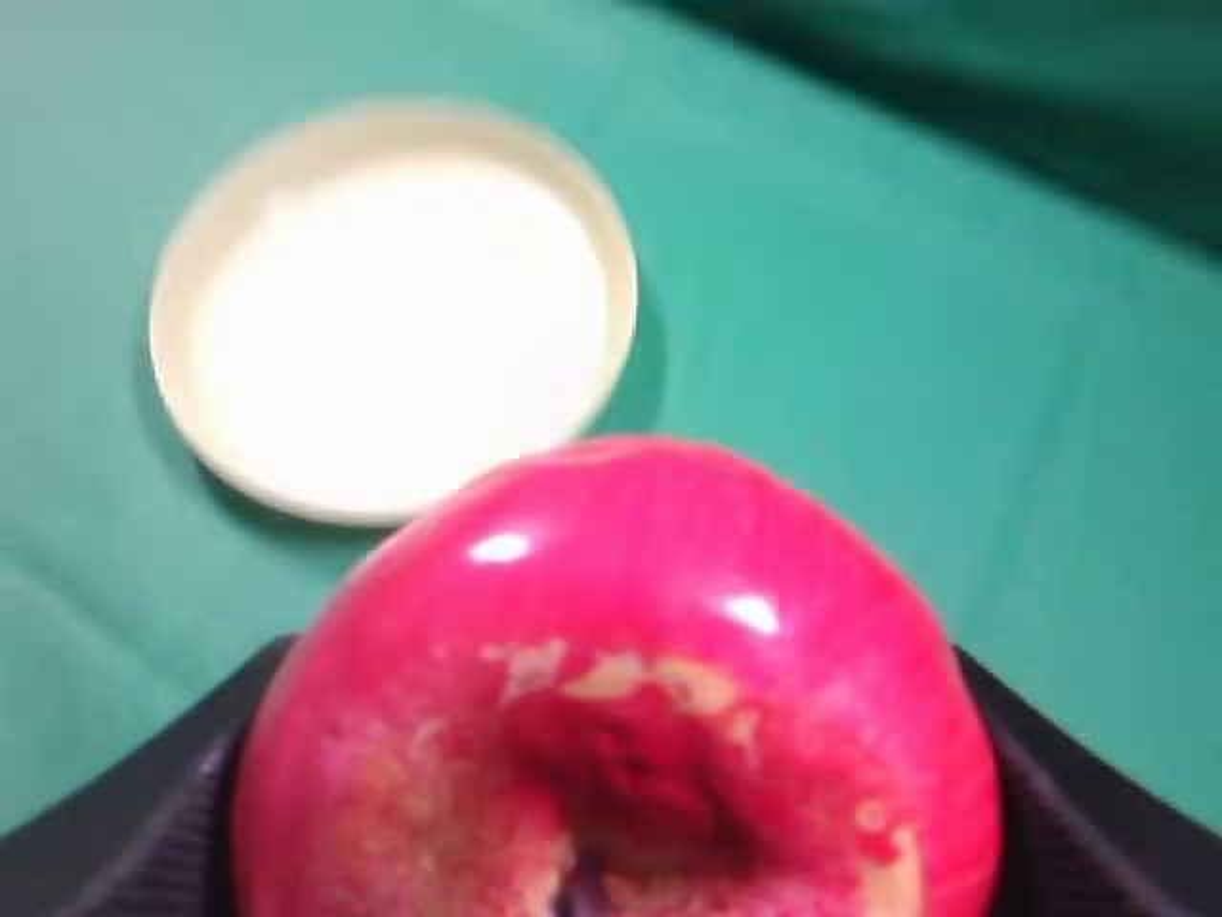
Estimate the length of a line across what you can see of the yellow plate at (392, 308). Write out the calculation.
Physical size: about 19.0 cm
Opposite edges: (167, 412), (609, 195)
Size in pixels = sqrt((609 - 167)^2 + (412 - 195)^2) = 492 px
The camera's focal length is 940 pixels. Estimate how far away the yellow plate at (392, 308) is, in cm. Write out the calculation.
Depth = focal length * physical size / size in pixels = 940 * 19.0 / 492 = 36.3 cm
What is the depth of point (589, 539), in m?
0.08
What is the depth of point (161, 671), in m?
0.32
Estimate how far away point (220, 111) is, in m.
0.44
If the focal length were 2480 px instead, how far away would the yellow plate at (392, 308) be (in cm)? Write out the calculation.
Depth = focal length * physical size / size in pixels = 2480 * 19.0 / 492 = 95.8 cm
